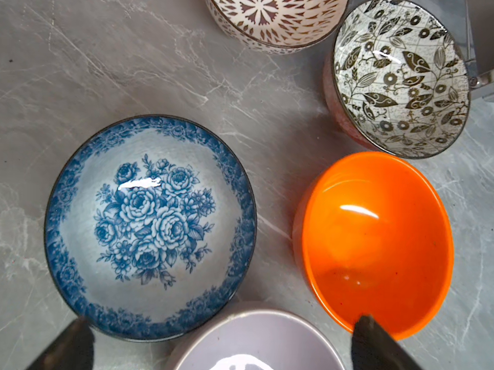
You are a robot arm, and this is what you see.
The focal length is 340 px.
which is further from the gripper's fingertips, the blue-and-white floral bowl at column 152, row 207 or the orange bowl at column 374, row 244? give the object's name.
orange bowl
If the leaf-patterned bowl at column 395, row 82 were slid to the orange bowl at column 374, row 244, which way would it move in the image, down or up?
down
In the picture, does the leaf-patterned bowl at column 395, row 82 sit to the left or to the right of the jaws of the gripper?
right
